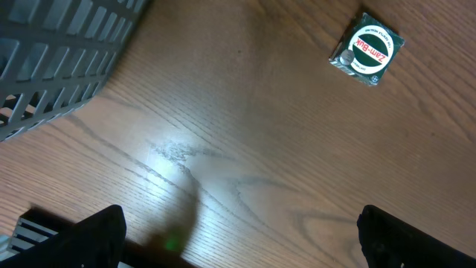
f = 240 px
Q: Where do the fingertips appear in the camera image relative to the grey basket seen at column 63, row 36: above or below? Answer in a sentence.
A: The fingertips appear below the grey basket seen at column 63, row 36 in the camera image.
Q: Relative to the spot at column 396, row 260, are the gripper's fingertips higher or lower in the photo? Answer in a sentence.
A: In the photo, the gripper's fingertips appear higher than the spot at column 396, row 260.
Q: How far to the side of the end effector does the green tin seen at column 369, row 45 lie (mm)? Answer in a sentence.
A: Laterally, the green tin seen at column 369, row 45 lies away from the gripper tips by 155 mm to the right.
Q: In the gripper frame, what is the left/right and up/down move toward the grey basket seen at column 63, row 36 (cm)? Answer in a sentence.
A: Aligning the claw with the grey basket seen at column 63, row 36 in the gripper frame takes 11.5 cm to the left and 6.1 cm up.
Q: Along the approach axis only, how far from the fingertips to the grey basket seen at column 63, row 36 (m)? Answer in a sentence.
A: Measured along the approach axis, the fingertips are short of the grey basket seen at column 63, row 36 by 0.099 m.
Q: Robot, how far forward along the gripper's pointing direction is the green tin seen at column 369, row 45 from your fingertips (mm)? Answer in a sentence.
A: Only counting the approach direction, the green tin seen at column 369, row 45 is forward of the fingertip plane by 233 mm.
